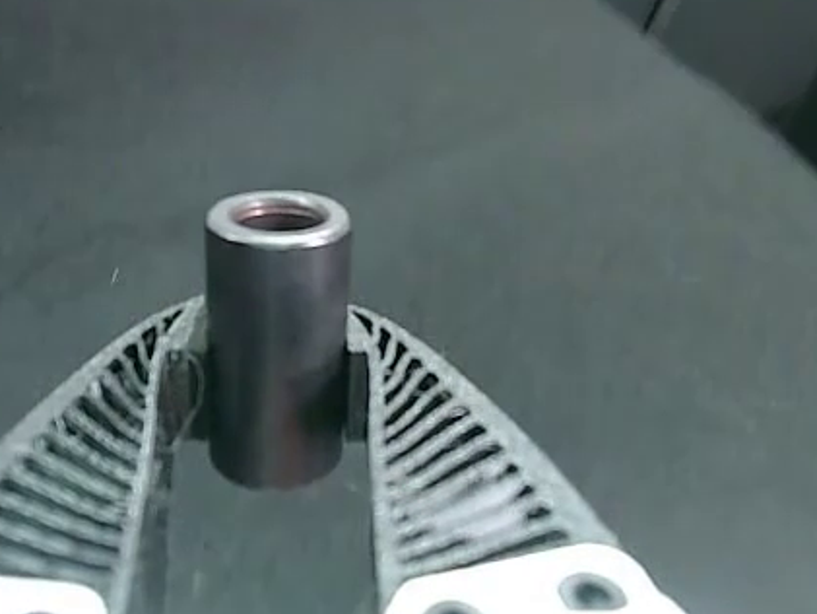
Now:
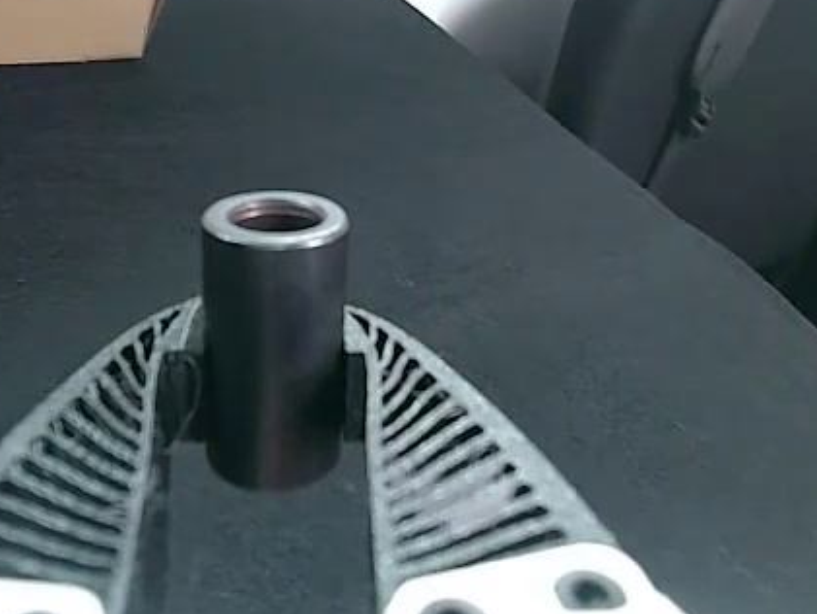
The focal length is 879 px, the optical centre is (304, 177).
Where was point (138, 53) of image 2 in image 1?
out of view
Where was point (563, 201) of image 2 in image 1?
[554, 48]
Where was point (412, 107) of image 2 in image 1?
out of view
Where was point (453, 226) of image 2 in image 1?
[438, 76]
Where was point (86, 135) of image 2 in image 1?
out of view
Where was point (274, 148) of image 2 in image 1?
[249, 0]
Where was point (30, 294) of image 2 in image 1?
out of view
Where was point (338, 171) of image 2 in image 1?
[318, 23]
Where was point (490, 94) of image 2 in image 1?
out of view
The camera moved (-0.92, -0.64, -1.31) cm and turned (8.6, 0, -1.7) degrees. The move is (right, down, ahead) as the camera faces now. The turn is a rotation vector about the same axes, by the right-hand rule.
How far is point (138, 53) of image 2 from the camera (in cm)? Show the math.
Match in image 1: out of view, so can't triangulate
Depth by eye ≈ 43.9 cm
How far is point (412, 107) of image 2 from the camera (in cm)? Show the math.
Match in image 1: out of view, so can't triangulate
Depth by eye ≈ 49.4 cm
